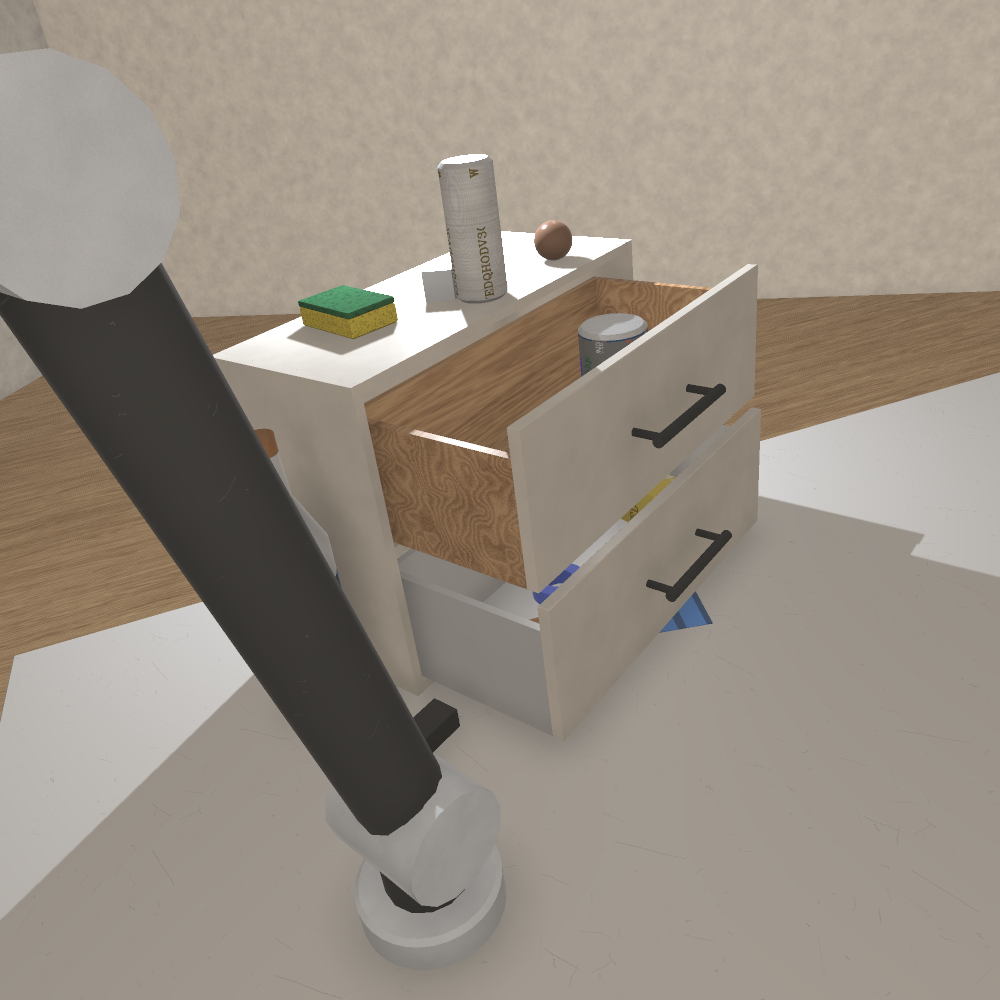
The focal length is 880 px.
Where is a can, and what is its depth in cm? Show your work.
Location: (473, 227)
Edge pixels: (463, 155), (482, 302)
Size in pixels = √((482 - 463)² + (302 - 155)²) = 148 px
Actual size ≈ 13.7 cm
Depth = focal length · actual size / size in pixels = 880 · 13.7 / 148 = 81.5 cm
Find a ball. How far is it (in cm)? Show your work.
Location: (553, 240)
Edge pixels: (536, 231), (570, 248)
Size in pixels = √((570 - 536)² + (248 - 231)²) = 38 px
Actual size ≈ 4.1 cm
Depth = focal length · actual size / size in pixels = 880 · 4.1 / 38 = 94.9 cm
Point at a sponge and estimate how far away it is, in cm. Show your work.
Location: (348, 311)
Edge pixels: (298, 301), (395, 322)
Size in pixels = √((395 - 298)² + (322 - 301)²) = 99 px
Actual size ≈ 10.1 cm
Depth = focal length · actual size / size in pixels = 880 · 10.1 / 99 = 89.8 cm
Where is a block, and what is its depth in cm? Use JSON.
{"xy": [438, 282], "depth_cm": 89.6}
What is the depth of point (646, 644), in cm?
90.1
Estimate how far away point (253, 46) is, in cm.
394.5
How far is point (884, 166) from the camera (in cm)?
355.6
